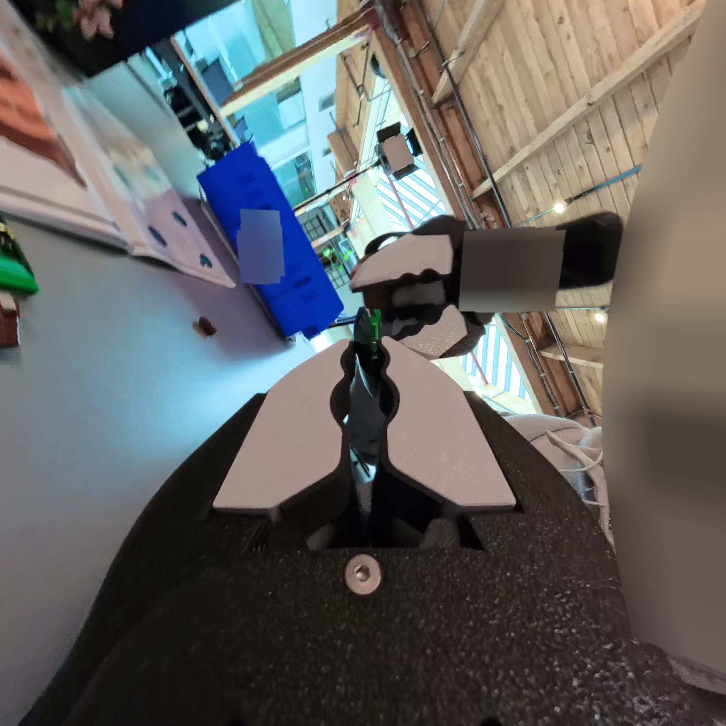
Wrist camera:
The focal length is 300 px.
the blue bin located at (298, 298) z-depth: 0.47 m.
farther from viewpoint the plain grey table located at (98, 393) vs the bare plank wall located at (550, 98): The bare plank wall.
point (236, 163) z-depth: 0.44 m.
the stand located at (394, 155) camera depth: 2.11 m.
